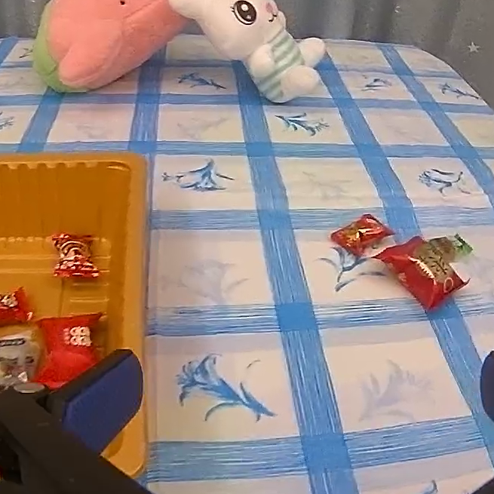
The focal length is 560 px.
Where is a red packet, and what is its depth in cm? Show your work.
Pixel: (421, 268)
Endpoints: (398, 244), (448, 295)
Size in the image = √((448 - 398)² + (295 - 244)²) = 71 px
True size ≈ 5.7 cm
Distance = focal length × true size / size in the image = 560 × 5.7 / 71 = 45.0 cm
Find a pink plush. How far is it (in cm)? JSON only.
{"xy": [102, 23], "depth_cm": 55.8}
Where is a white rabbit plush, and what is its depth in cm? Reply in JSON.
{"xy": [237, 13], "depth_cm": 57.3}
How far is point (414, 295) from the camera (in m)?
0.432
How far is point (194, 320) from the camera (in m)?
0.388
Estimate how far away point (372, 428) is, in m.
0.339
